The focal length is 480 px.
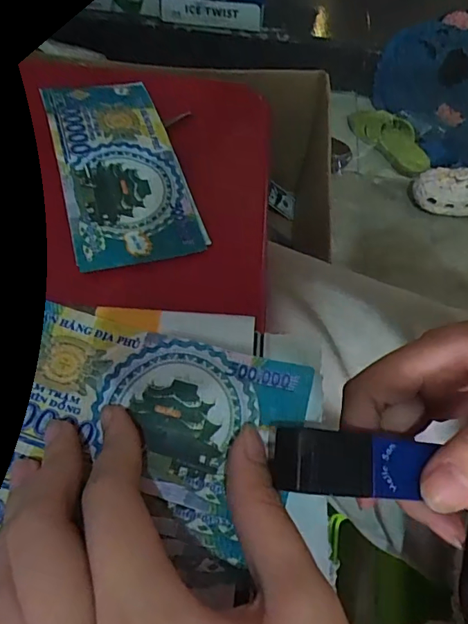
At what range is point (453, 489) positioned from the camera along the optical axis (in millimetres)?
163

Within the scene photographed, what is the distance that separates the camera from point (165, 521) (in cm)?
16.5

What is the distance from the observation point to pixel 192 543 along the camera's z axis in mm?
161

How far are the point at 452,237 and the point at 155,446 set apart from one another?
3.045ft

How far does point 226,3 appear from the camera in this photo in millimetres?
1058

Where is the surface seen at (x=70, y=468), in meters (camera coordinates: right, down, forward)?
(-0.053, 0.051, 0.156)

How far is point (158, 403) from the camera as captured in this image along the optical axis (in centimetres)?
18.9

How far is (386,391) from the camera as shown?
198mm

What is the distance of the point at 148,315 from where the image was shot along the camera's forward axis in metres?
0.210

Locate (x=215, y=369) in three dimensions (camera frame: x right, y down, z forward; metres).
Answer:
(-0.007, 0.023, 0.194)

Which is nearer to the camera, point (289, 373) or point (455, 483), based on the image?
point (455, 483)

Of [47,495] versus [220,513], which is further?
[220,513]

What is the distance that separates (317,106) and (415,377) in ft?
2.382

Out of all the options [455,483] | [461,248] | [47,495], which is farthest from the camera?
[461,248]

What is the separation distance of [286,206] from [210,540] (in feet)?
2.750

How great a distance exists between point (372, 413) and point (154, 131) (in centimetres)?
19.4

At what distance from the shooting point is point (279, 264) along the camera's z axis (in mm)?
337

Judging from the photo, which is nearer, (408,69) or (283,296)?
(283,296)

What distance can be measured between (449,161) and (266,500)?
3.591ft

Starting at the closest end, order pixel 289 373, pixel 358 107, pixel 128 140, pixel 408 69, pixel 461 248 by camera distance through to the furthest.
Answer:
pixel 289 373, pixel 128 140, pixel 461 248, pixel 408 69, pixel 358 107

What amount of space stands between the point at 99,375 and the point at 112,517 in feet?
0.240

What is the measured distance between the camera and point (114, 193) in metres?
0.254

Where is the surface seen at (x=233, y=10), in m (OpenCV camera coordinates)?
(-0.001, -0.670, 1.064)
